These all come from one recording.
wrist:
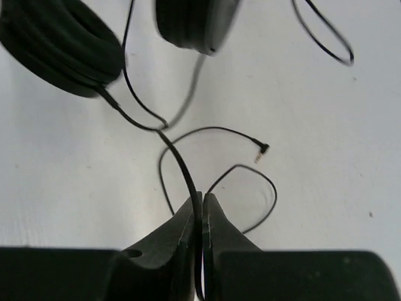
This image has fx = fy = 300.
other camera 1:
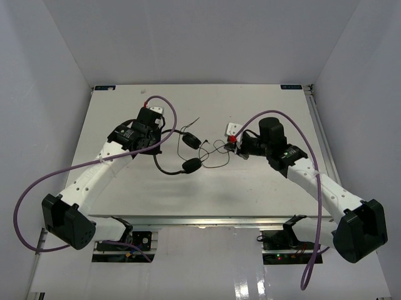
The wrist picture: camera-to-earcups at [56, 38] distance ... 6 inches
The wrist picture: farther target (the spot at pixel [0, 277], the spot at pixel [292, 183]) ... The spot at pixel [292, 183]
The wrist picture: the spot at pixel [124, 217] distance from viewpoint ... 12 inches
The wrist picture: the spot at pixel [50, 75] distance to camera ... 7 inches
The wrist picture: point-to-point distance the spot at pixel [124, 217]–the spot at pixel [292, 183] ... 8 inches
